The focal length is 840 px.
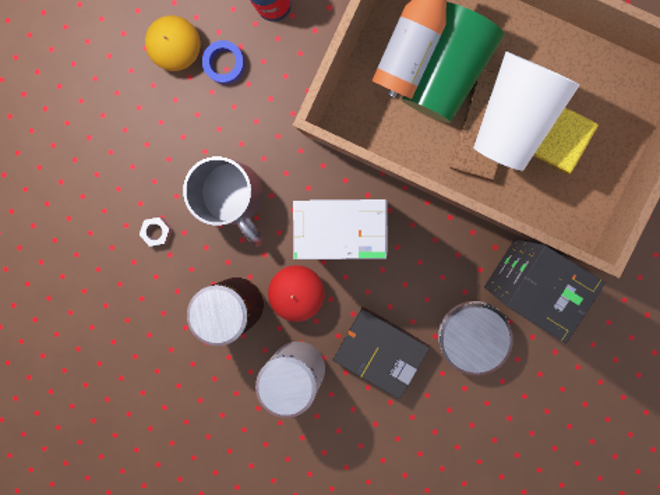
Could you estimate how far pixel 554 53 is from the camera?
988 millimetres

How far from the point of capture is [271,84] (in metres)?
1.019

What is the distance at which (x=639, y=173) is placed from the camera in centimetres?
95.2

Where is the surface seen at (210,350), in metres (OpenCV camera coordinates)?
(-0.147, 0.127, 1.038)

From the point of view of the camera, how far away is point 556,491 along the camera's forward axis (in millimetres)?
1012

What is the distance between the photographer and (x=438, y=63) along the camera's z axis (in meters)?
0.921

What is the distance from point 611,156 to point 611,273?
0.177 metres

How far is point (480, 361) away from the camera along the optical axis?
97.8cm

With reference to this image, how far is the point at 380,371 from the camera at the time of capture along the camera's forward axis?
994 mm

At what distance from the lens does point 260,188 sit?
3.301 ft

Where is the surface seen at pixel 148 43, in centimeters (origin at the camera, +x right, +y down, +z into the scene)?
(-20.9, -23.5, 97.8)

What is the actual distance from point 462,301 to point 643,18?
37.3 cm
